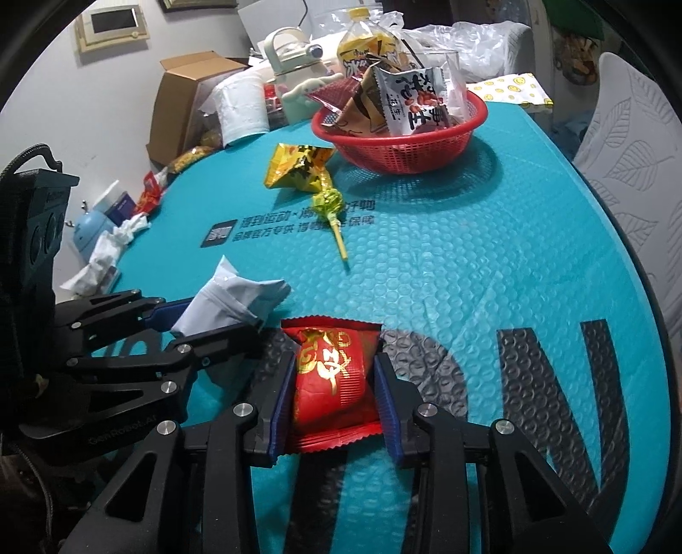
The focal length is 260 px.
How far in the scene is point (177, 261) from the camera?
0.25 metres

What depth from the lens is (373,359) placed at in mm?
113

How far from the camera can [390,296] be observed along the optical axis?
0.521ft

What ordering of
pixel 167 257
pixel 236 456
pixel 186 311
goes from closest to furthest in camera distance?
1. pixel 236 456
2. pixel 186 311
3. pixel 167 257

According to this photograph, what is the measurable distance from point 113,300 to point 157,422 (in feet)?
0.36

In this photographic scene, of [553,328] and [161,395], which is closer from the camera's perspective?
[161,395]

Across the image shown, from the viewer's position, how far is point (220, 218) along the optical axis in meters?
0.28

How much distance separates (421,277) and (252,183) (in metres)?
0.25

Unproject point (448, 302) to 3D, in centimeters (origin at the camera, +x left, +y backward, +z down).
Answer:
(-6.7, -14.5, 0.7)

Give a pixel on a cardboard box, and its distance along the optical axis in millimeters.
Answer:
[183, 98], 346 millimeters

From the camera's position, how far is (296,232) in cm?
21.8

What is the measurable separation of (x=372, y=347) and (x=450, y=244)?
9.9cm

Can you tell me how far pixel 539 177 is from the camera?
180mm

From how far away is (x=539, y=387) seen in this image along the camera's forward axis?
0.327 feet

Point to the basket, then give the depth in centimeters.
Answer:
[405, 158], 19.5 centimeters

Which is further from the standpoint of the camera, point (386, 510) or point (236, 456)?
point (386, 510)

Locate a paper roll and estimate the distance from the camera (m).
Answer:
(241,107), 0.337 m

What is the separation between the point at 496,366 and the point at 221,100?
52.1cm

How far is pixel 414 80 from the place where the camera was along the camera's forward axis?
15.7 centimetres

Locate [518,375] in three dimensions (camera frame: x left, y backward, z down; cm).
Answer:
(-9.6, -10.8, 4.4)
